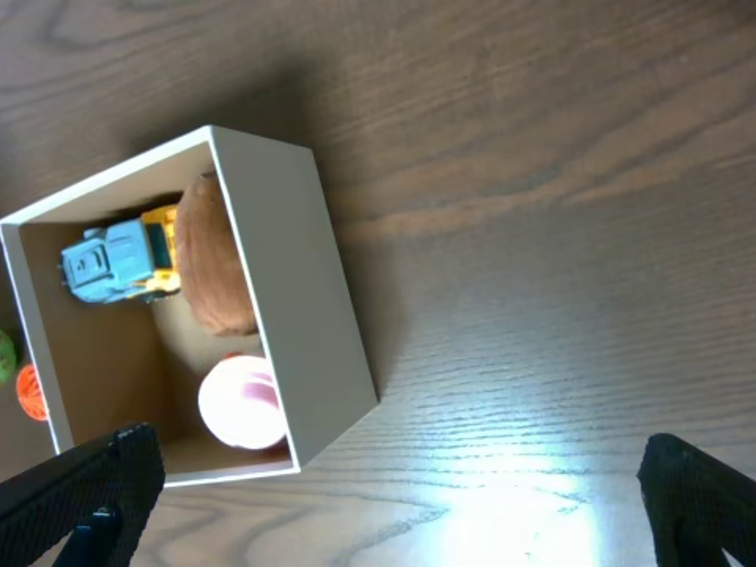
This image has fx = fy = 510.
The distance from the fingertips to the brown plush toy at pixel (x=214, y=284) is 227 mm.
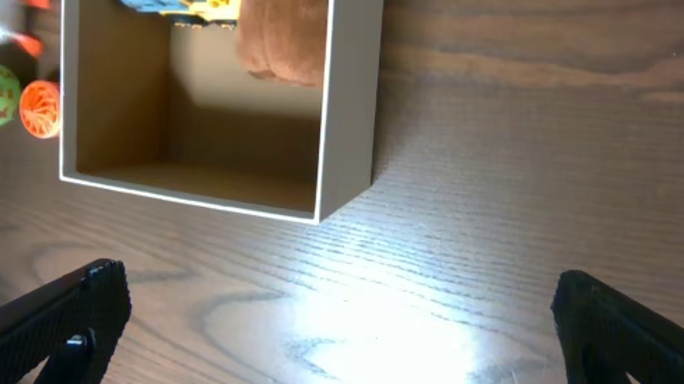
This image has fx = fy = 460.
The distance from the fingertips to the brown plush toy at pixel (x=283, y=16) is 193 mm.
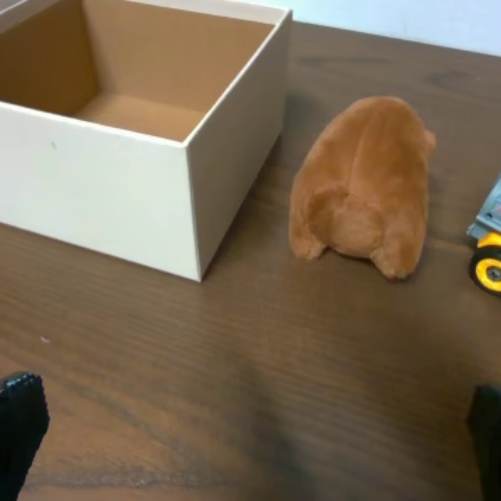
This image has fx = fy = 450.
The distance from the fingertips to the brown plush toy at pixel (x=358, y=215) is 181 mm.
